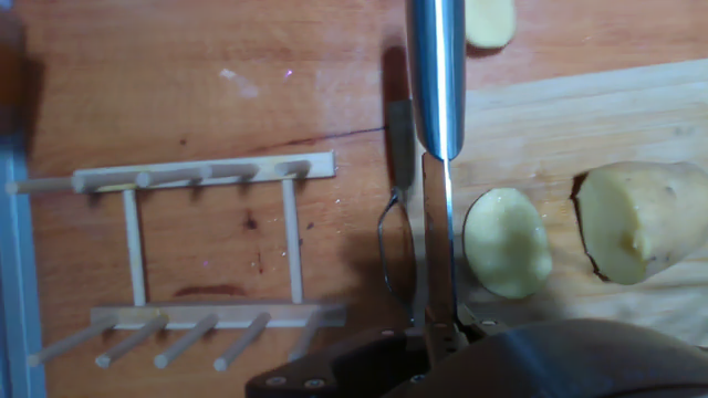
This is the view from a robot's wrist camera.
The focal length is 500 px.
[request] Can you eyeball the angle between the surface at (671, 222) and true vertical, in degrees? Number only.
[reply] 70
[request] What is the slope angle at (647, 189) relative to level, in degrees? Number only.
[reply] 26
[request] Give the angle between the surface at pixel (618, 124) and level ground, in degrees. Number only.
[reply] 1
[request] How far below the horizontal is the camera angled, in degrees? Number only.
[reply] 84
